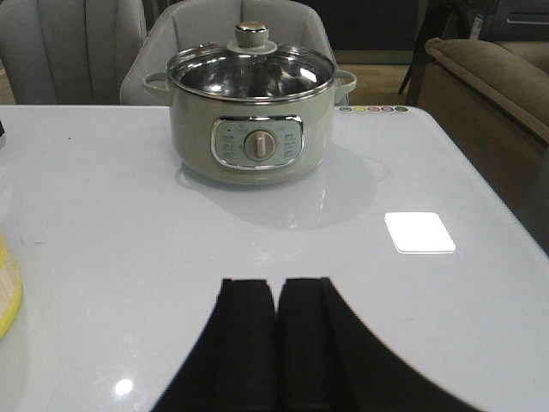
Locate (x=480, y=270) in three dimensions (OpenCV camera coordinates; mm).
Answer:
(241, 86, 490)

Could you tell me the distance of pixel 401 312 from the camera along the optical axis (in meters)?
0.438

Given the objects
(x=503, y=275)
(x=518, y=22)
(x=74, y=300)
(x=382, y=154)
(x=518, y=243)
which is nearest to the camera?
(x=74, y=300)

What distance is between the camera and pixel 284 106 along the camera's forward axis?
1.724 ft

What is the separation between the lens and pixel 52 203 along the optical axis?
56.8 centimetres

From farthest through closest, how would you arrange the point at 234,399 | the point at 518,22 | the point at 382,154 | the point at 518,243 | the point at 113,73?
the point at 518,22 > the point at 113,73 > the point at 382,154 > the point at 518,243 > the point at 234,399

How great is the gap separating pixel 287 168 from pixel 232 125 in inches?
3.90

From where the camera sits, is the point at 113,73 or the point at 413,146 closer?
the point at 413,146

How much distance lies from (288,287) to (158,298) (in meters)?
0.360

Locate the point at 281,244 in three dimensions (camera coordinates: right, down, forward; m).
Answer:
(0.012, 0.058, 0.514)

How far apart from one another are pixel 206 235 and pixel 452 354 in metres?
0.297

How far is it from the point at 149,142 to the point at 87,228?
227mm

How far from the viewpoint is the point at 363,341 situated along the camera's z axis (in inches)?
3.39

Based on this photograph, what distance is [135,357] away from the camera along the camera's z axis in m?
0.386

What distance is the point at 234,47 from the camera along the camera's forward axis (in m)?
0.583

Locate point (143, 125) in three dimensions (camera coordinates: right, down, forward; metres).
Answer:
(-0.229, -0.126, 0.758)

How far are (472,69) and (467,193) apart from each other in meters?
0.910

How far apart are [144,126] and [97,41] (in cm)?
79.7

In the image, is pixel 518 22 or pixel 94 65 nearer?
pixel 94 65

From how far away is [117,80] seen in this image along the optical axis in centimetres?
139.6

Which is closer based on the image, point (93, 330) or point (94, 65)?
point (93, 330)

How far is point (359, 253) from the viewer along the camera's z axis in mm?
506

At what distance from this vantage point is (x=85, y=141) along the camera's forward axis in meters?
0.706
